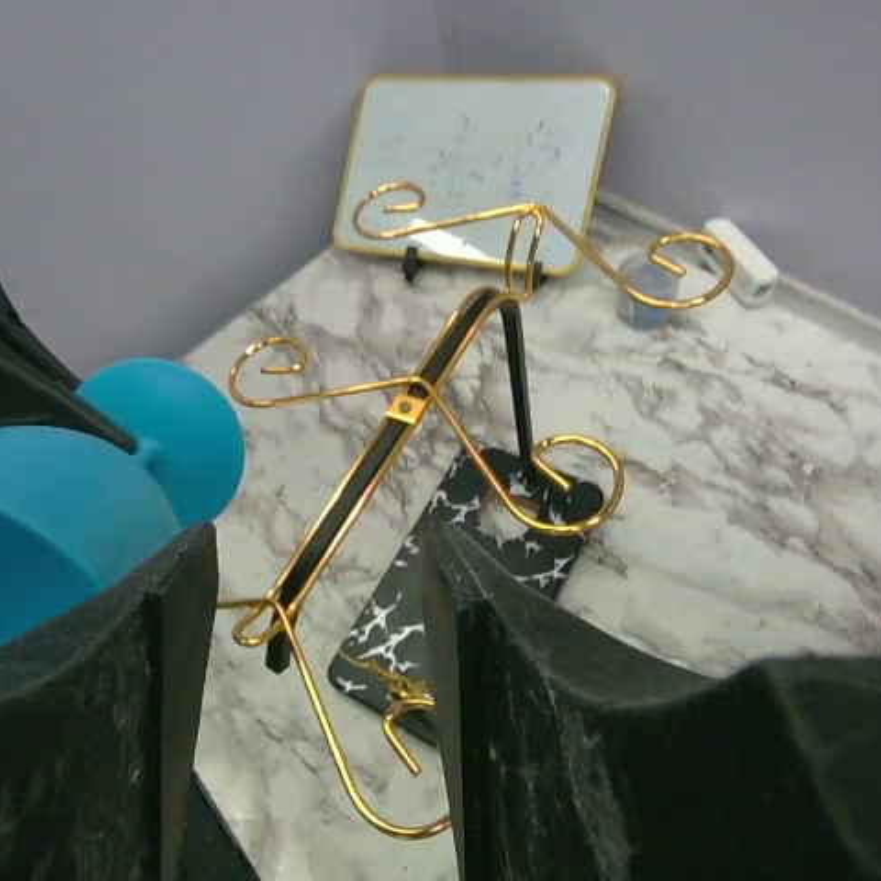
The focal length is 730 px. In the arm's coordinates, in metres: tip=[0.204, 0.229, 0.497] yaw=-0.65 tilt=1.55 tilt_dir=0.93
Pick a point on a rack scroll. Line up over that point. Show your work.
Rack scroll: pixel (419, 390)
Spot straight below the gripper: (493, 871)
Offset right in the picture ≈ 0.006 m, ignoring height (the point only appears left of the landing spot because of the viewpoint)
Offset up in the picture ≈ 0.199 m
Picture right, in the arm's axes = (cos(yaw), sin(yaw)) = (cos(-0.65), sin(-0.65)) = (0.796, -0.605)
Picture up, in the arm's axes = (-sin(yaw), cos(yaw)) = (0.605, 0.796)
Move = offset right × picture right + offset up × picture up = 0.006 × (0.796, -0.605) + 0.199 × (0.605, 0.796) = (0.125, 0.155) m
Goal = tip + move = (0.204, 0.229) + (0.125, 0.155) = (0.329, 0.384) m
Length of the move = √(0.125² + 0.155²) = 0.199 m
Lined up already (within 0.02 m)? 0.199 ≥ 0.02, so no
